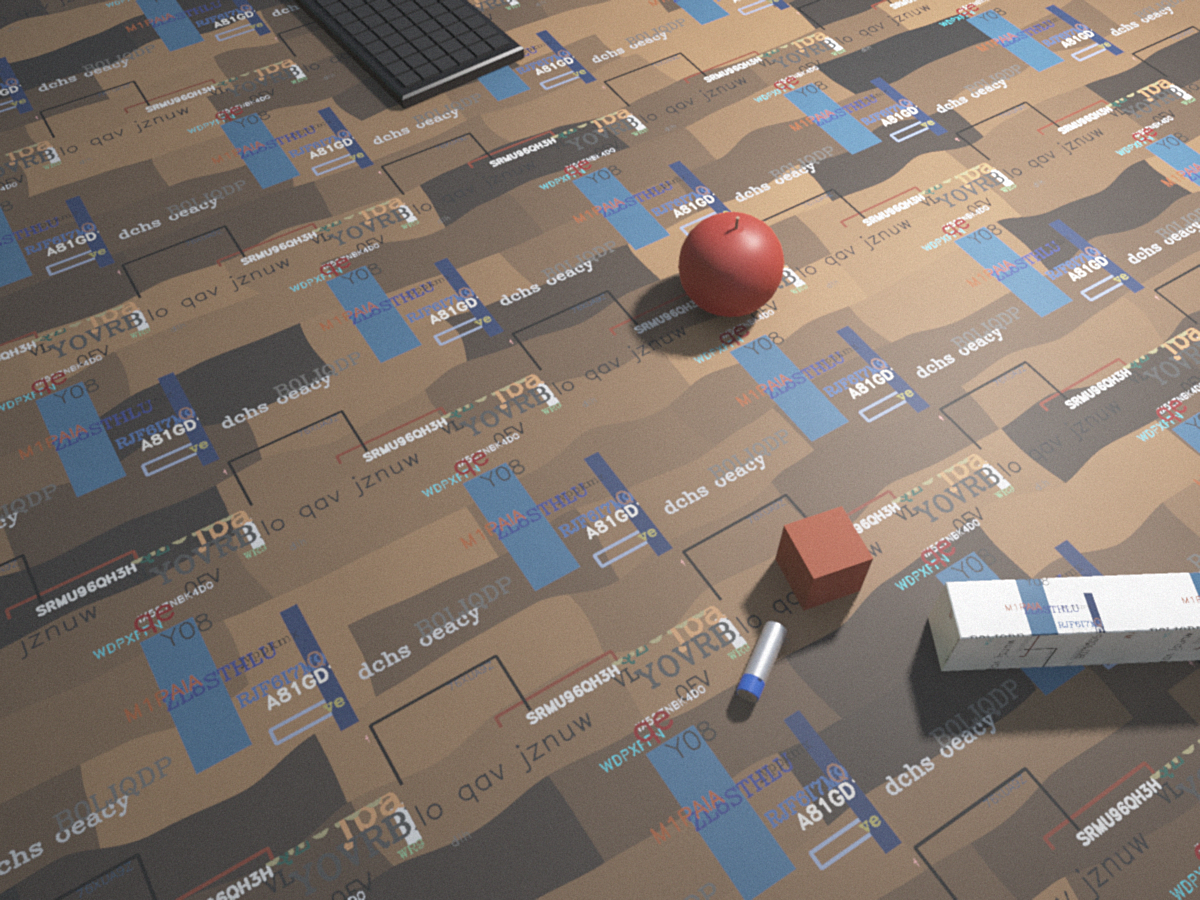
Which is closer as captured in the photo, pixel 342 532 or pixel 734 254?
pixel 342 532

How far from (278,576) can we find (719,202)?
47.1cm

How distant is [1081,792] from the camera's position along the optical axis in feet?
2.110

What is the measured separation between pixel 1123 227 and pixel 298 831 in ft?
2.544

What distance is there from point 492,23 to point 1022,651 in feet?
2.430

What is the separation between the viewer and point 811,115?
3.295ft

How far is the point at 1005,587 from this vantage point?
2.200 feet

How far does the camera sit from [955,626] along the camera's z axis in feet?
2.162

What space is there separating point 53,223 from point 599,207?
0.444 m

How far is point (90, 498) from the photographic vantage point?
0.755 metres

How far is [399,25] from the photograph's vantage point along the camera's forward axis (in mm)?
1050

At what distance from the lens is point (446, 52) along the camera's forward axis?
102.9 cm

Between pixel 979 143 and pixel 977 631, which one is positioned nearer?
pixel 977 631

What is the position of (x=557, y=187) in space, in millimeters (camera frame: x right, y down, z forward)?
(-36, -221, 944)

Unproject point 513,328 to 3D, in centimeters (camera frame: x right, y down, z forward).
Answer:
(-6.5, -9.2, 84.9)

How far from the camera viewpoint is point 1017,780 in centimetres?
64.7

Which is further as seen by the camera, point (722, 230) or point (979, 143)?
point (979, 143)
